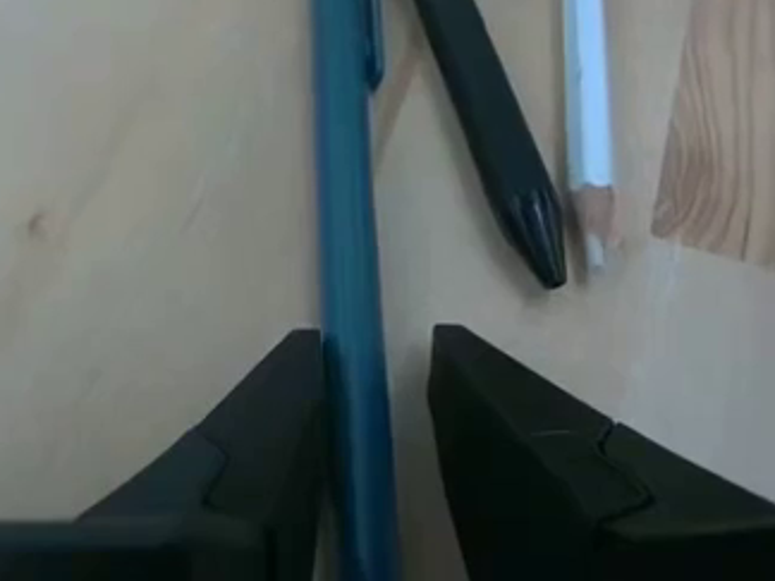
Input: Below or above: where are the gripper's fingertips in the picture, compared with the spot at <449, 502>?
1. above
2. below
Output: 1
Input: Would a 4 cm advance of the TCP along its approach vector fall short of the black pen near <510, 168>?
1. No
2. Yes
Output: 1
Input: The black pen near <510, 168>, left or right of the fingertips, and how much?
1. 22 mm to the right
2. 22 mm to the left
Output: 1
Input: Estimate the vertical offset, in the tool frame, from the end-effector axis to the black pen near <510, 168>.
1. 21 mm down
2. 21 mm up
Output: 2
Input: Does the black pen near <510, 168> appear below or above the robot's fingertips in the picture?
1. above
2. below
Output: 1
